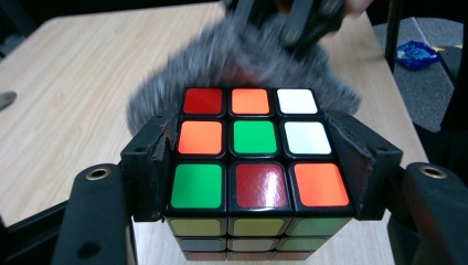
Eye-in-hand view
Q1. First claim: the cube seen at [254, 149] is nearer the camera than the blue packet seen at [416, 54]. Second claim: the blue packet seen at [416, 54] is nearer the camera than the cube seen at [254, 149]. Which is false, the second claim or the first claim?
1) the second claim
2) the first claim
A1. 1)

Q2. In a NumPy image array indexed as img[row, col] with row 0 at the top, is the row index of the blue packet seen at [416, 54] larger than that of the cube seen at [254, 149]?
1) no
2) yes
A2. 1)

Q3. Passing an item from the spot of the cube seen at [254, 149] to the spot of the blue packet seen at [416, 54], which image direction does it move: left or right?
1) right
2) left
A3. 1)

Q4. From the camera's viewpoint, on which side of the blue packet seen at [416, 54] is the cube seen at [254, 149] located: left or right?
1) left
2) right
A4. 1)

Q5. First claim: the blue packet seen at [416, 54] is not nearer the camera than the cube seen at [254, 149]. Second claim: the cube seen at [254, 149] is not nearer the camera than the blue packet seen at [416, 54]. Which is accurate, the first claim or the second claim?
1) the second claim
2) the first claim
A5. 2)

